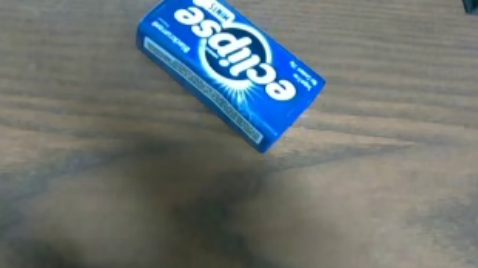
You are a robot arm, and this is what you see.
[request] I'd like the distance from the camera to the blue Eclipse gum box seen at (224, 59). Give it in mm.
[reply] 209
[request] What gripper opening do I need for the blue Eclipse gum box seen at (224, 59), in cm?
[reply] 3.9
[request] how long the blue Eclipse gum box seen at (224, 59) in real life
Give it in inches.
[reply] 3.0
